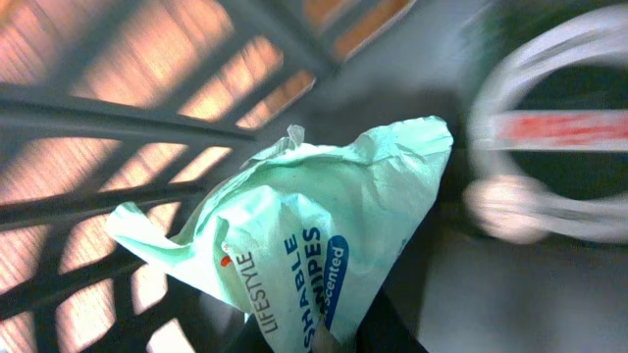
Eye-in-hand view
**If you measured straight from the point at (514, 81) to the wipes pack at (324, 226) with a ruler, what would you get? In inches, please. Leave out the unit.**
2.4

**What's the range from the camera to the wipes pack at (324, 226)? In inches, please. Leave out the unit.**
2.6

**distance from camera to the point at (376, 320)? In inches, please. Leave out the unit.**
2.5

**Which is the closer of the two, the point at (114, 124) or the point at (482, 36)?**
point at (114, 124)

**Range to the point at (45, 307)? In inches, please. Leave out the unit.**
3.4

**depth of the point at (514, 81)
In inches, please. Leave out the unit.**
3.2

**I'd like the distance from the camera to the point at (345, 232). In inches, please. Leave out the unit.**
2.7

